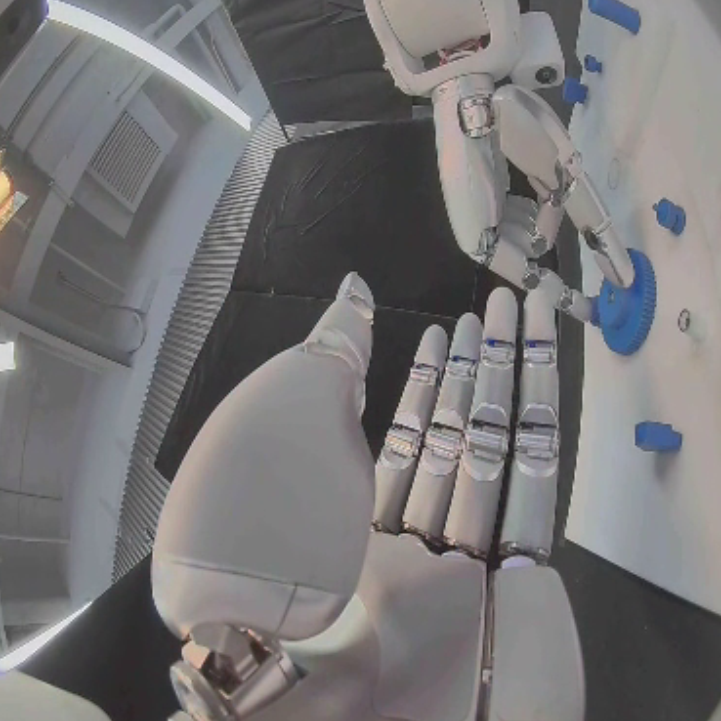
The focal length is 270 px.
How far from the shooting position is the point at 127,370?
136.4cm

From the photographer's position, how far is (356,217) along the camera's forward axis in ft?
3.191

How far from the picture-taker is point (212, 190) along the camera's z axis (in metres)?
1.666

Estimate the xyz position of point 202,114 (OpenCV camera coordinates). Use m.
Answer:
(-1.361, -1.770, 1.715)

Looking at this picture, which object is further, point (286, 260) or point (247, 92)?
point (247, 92)

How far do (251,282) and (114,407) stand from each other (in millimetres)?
1292

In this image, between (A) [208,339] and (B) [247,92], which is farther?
(B) [247,92]

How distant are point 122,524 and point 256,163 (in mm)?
2204

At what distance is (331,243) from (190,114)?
203.5 centimetres

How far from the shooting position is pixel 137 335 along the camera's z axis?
140.9cm

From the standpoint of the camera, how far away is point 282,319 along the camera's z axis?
1.004 m

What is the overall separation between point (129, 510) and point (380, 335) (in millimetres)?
1783

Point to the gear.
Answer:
(624, 305)

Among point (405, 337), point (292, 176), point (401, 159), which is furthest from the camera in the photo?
point (292, 176)

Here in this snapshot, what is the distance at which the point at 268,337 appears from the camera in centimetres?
101.0

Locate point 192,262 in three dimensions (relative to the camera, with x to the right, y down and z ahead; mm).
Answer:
(-1122, -543, 1522)

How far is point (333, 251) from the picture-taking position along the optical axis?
0.978 m

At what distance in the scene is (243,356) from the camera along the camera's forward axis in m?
1.038
